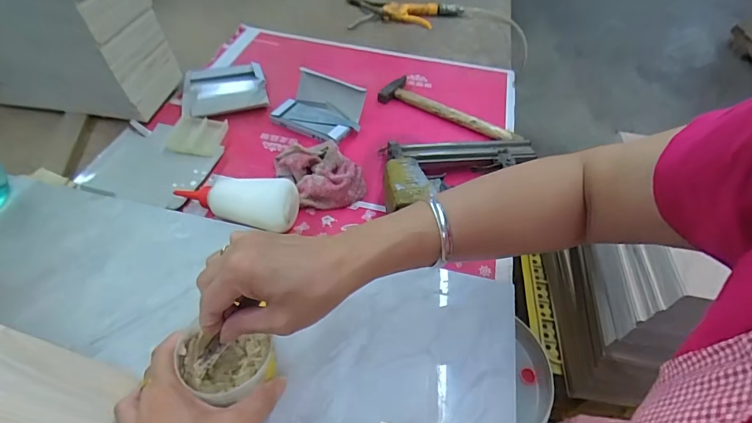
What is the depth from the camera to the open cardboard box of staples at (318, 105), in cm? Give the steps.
Opposite edges: (281, 103), (359, 130)
True span across the view ~ 13.0 cm
Span in the image = sqrt((359 - 281)**2 + (130 - 103)**2) = 83 px
Focal length ~ 410 px
Depth = focal length * true span / span in the image = 410 * 13.0 / 83 = 64.2 cm
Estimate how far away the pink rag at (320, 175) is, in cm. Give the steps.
Opposite edges: (275, 174), (363, 174)
True span across the view ~ 11.8 cm
Span in the image = 363 - 275 = 88 px
Depth = focal length * true span / span in the image = 410 * 11.8 / 88 = 55.0 cm
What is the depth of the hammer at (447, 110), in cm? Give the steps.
Opposite edges: (379, 91), (521, 137)
True span across the view ~ 24.3 cm
Span in the image = sqrt((521 - 379)**2 + (137 - 91)**2) = 149 px
Depth = focal length * true span / span in the image = 410 * 24.3 / 149 = 66.9 cm
